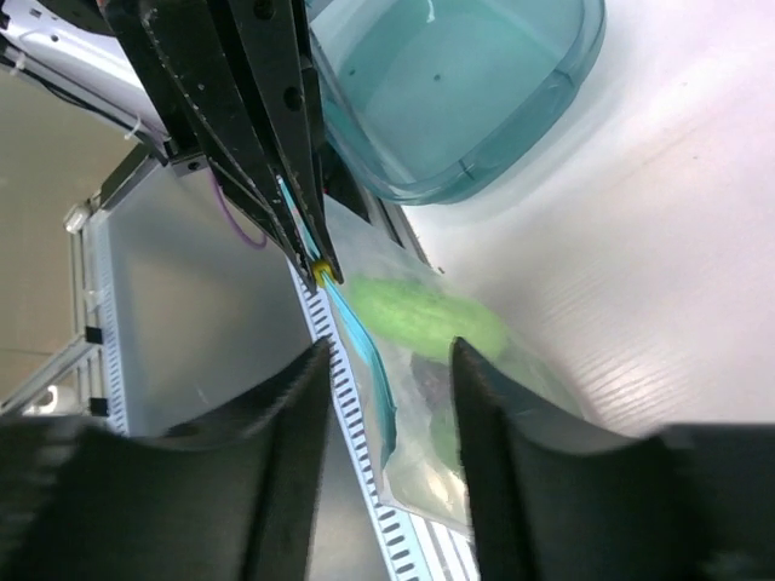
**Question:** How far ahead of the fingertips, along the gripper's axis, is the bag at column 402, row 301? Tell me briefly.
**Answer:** About 0.128 m.

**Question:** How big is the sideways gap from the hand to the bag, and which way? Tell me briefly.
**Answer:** Just about 0.008 m right.

